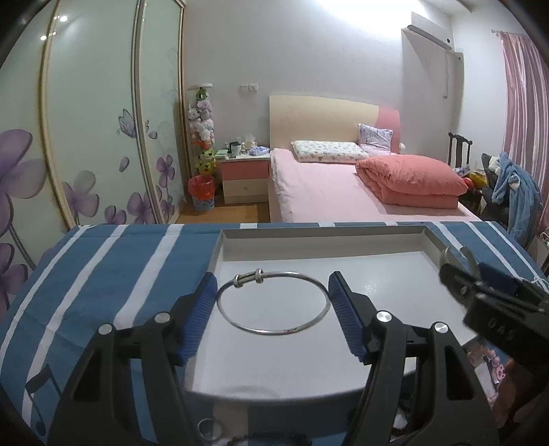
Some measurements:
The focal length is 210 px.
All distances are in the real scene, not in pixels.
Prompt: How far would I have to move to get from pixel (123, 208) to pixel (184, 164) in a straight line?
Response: It comes to 1.09 m.

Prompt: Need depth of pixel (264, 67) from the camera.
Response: 1.65 m from the camera.

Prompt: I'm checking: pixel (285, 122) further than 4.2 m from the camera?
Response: no

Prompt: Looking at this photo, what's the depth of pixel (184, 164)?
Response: Depth: 1.97 m.

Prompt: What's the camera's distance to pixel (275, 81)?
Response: Roughly 1.74 m.

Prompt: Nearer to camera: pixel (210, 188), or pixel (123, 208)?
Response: It looks like pixel (123, 208) is nearer.

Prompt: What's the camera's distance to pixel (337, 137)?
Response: Pixel (337, 137) sits about 1.97 m away.

